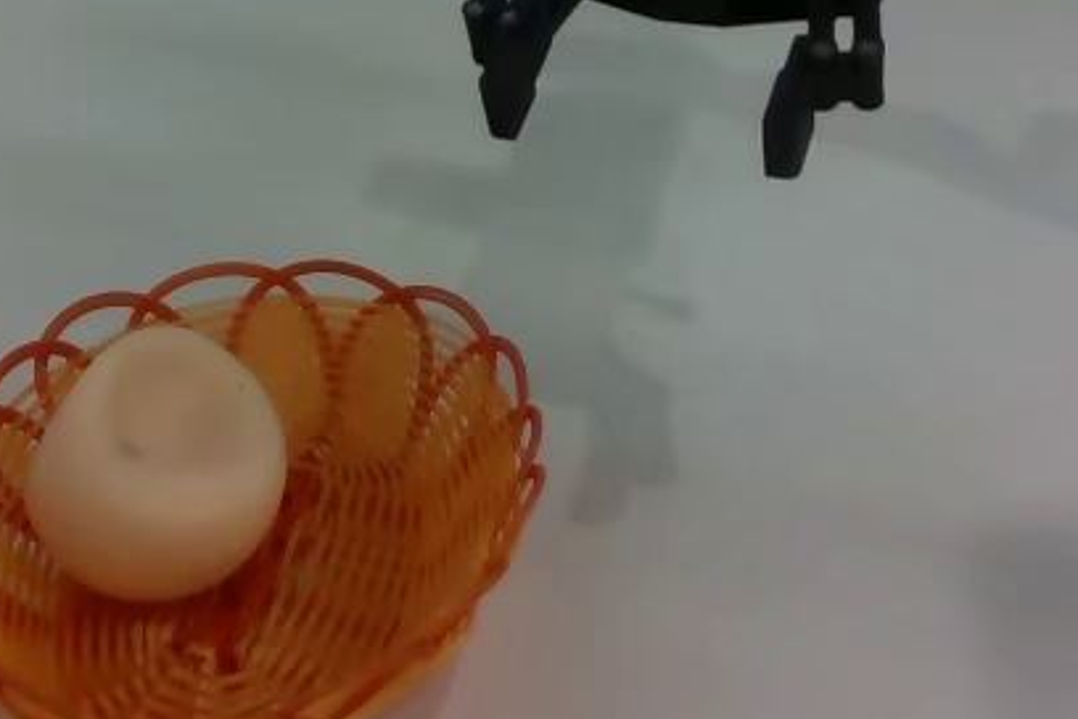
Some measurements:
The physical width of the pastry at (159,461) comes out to 5.5 centimeters.
